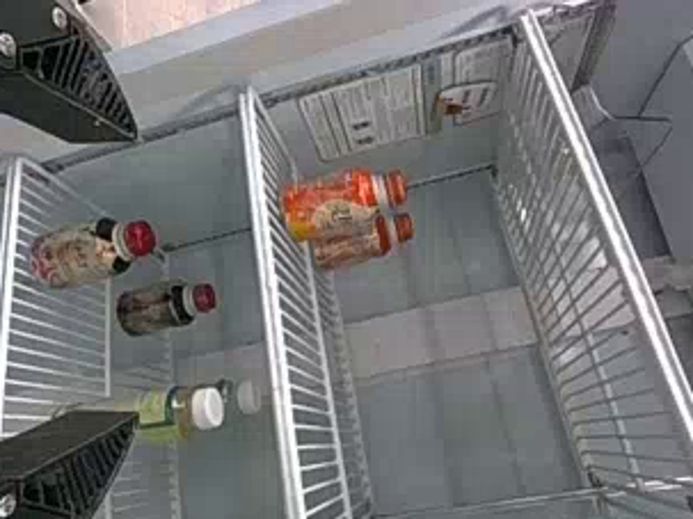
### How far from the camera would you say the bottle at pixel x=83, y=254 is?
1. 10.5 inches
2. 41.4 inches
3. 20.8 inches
3

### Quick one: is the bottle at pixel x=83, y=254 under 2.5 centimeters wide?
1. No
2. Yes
1

